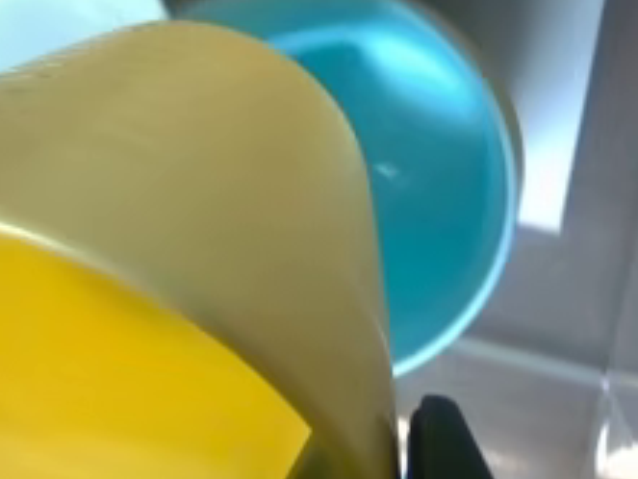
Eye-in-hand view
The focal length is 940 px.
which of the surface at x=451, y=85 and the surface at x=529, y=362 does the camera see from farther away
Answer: It would be the surface at x=529, y=362.
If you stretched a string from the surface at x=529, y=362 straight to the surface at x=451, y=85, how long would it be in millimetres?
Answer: roughly 158 mm
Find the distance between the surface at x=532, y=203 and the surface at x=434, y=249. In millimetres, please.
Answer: roughly 124 mm
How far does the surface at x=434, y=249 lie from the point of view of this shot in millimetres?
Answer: Roughly 160 mm.
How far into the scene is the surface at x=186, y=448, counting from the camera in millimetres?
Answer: Looks like 141 mm.
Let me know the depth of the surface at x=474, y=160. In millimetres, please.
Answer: 154 mm.
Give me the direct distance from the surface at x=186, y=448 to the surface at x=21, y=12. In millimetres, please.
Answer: Roughly 169 mm in a straight line.
